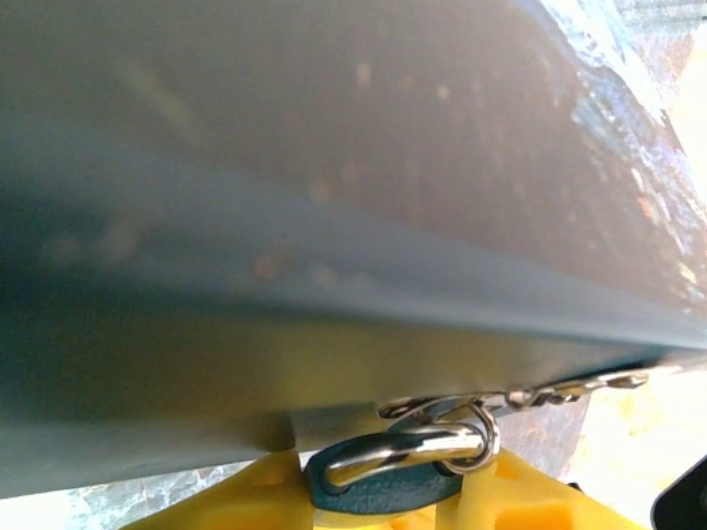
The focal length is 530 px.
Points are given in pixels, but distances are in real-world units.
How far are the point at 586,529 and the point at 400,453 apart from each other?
0.025m

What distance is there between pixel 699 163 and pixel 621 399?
0.950 feet

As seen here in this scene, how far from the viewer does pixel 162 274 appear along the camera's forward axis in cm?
3.2

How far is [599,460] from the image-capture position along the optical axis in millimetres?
599

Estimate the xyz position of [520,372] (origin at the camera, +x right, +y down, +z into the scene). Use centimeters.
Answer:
(2.2, 1.4, 6.8)

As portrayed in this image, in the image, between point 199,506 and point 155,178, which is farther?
point 199,506

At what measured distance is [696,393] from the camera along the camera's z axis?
0.555 m

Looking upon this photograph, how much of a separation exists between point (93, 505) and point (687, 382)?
60.5 centimetres

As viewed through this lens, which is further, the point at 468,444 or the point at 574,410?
the point at 574,410

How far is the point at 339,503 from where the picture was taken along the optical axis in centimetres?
7.1

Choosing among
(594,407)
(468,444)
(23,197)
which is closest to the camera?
(23,197)

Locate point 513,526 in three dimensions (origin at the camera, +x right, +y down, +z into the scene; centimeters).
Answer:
(2.1, 3.5, 6.8)

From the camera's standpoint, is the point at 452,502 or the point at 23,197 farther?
the point at 452,502

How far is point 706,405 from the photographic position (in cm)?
54.8

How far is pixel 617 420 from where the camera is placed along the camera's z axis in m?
0.598

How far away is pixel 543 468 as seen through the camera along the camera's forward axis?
1.556ft

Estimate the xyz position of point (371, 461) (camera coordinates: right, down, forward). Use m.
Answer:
(0.002, 0.024, 0.065)

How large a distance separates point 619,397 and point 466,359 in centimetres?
63.8

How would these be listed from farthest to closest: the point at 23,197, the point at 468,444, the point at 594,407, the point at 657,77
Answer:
the point at 594,407, the point at 657,77, the point at 468,444, the point at 23,197

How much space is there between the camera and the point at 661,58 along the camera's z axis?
0.469 metres

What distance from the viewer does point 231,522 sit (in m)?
0.069

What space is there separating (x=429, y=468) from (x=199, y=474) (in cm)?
13.3

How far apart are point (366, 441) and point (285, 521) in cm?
1.5
